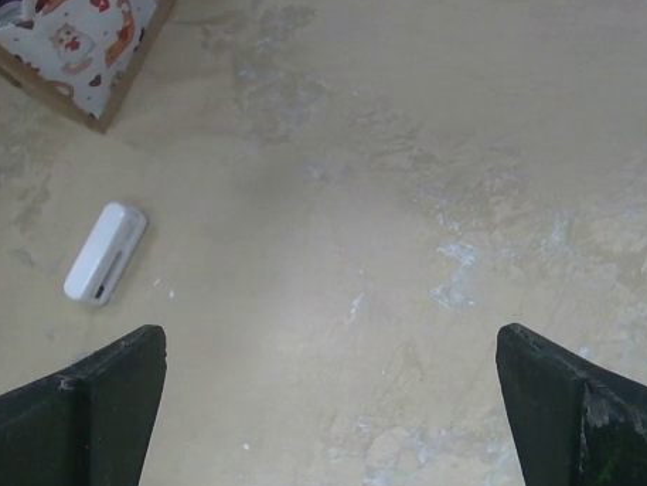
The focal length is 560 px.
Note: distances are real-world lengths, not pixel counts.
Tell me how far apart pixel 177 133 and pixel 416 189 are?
0.26 m

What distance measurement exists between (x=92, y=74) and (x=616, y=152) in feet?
1.62

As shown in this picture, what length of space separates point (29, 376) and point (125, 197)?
0.22 m

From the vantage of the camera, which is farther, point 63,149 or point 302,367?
point 63,149

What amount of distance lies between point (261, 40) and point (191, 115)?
0.10 meters

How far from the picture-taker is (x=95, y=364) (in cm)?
11.1

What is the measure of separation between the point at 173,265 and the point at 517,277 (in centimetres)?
32.6

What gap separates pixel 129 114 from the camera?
60.9 centimetres

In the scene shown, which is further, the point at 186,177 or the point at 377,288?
the point at 186,177

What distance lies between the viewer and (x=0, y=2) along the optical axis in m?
0.48

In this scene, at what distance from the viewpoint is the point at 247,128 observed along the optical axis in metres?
0.56

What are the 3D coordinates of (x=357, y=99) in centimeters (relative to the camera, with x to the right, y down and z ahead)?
(3.2, -13.3, 52.8)

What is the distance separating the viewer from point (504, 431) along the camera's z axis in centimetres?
43.3

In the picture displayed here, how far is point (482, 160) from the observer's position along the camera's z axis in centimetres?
48.1

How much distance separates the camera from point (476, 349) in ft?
1.48

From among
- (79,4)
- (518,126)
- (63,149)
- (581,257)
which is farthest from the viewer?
(63,149)

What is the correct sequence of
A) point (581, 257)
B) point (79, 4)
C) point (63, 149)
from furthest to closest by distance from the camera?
point (63, 149) → point (79, 4) → point (581, 257)

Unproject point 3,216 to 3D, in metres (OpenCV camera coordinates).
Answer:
(-0.364, -0.030, 0.639)

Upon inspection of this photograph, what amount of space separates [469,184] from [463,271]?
75 millimetres

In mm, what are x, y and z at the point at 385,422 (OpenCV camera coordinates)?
(53, 153, 463)

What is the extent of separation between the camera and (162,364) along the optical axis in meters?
0.15

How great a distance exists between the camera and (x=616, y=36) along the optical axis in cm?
46.6

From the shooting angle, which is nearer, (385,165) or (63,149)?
(385,165)
